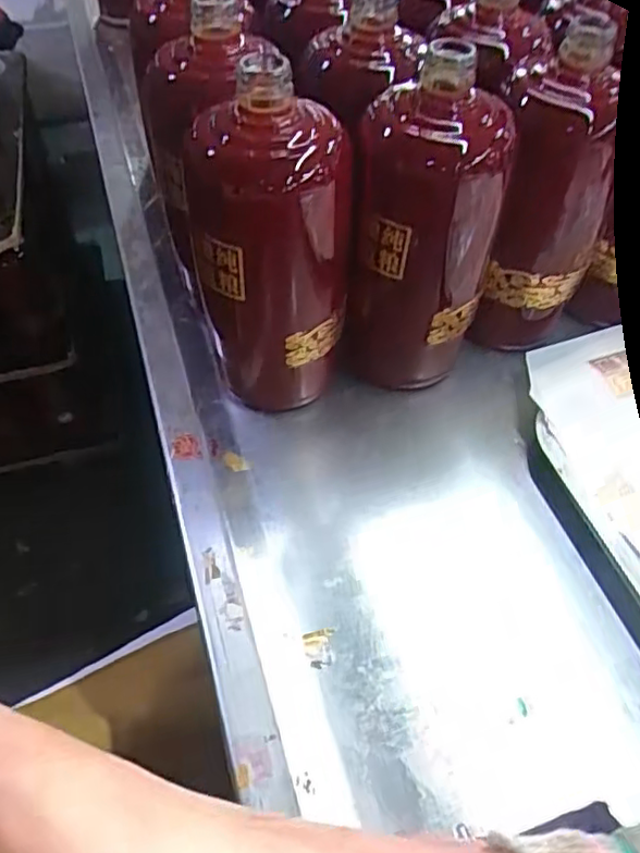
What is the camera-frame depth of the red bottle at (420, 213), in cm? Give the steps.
Opposite edges: (442, 37), (420, 389)
True size across the line of sight ~ 19.6 cm
Size in the image = sqrt((442 - 420)**2 + (389 - 37)**2) = 353 px
Focal length ~ 680 px
Depth = focal length * true size / size in the image = 680 * 19.6 / 353 = 37.8 cm
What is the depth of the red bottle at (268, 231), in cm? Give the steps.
Opposite edges: (268, 51), (268, 412)
True size across the line of sight ~ 19.9 cm
Size in the image = 412 - 51 = 361 px
Depth = focal length * true size / size in the image = 680 * 19.9 / 361 = 37.5 cm
